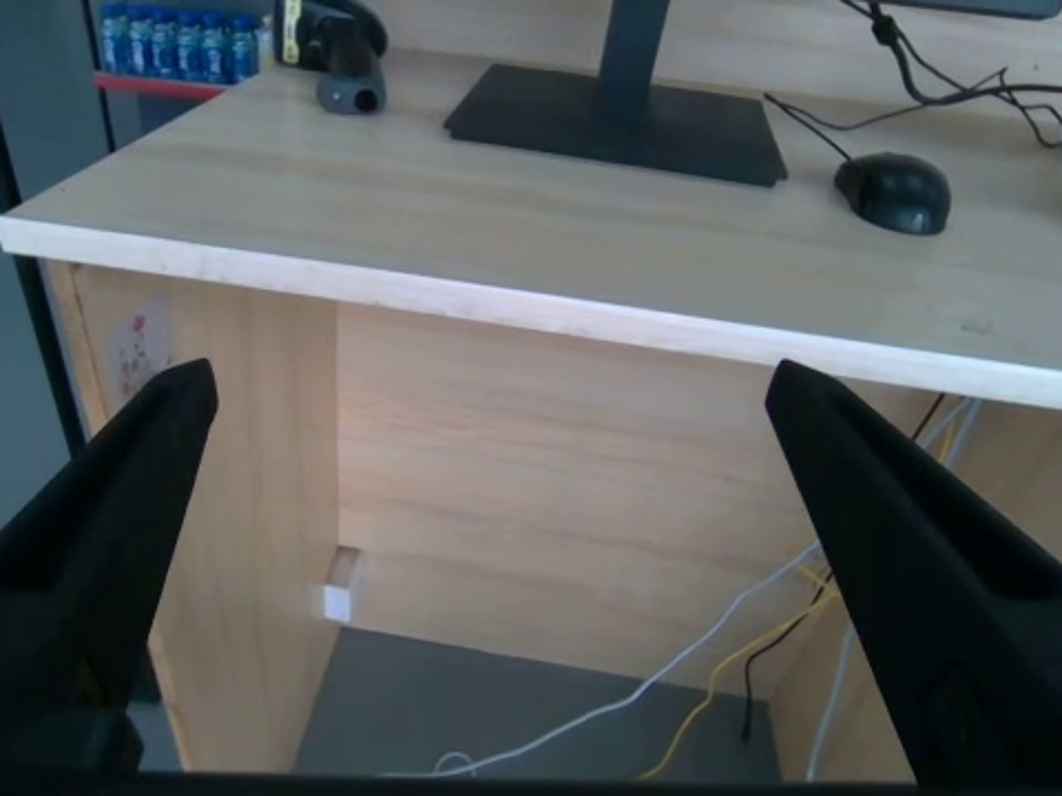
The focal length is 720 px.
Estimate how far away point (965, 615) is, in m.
0.08
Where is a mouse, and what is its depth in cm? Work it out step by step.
Pixel: (894, 189)
Edges: (834, 176), (950, 205)
Span in pixels = √((950 - 834)² + (205 - 176)²) = 120 px
Physical span ≈ 7.0 cm
Distance = focal length × physical span / span in pixels = 720 × 7.0 / 120 = 42.0 cm
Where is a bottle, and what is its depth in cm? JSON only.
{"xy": [186, 54], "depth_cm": 133.7}
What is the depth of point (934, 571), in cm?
8.6
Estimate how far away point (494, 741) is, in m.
1.10
